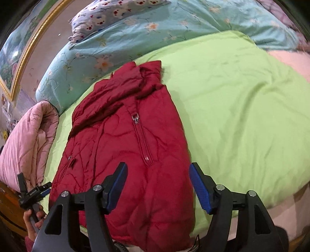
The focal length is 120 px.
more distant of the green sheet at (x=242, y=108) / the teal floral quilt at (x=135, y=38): The teal floral quilt.
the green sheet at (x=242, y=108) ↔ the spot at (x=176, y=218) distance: 0.204 m.
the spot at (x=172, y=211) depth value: 0.111 m.
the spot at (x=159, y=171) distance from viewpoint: 0.146 m.
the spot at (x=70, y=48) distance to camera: 0.404 m.
